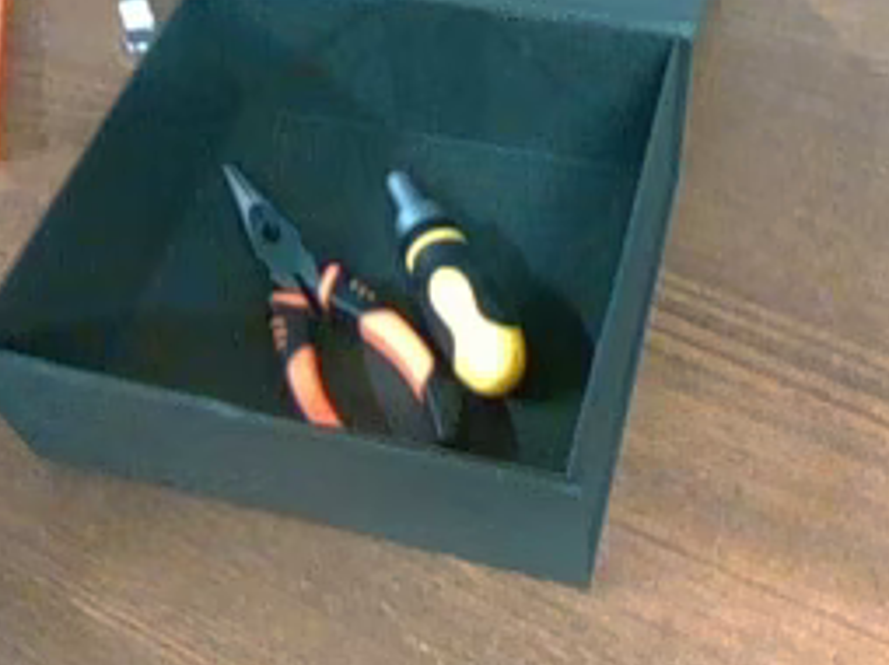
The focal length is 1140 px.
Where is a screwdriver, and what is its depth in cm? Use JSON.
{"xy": [470, 313], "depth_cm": 40.4}
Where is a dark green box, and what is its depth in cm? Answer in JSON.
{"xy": [439, 29], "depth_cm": 44.3}
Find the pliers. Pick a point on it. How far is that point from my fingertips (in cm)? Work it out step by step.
Where the fingertips would meet: at (484, 615), depth: about 9.5 cm
Pliers: at (313, 292), depth: about 43.2 cm
Forward = object depth - fingertip depth = 43.2 - 9.5 = 33.7 cm
Right of the fingertips: about -6.6 cm
Down from the fingertips: about 0.1 cm
Distance = sqrt(forward^2 + right^2 + down^2) = sqrt(33.7^2 + (-6.6)^2 + 0.1^2) = 34.3 cm
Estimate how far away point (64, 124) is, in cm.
51.9
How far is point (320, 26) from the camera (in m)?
0.46
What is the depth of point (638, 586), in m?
0.37
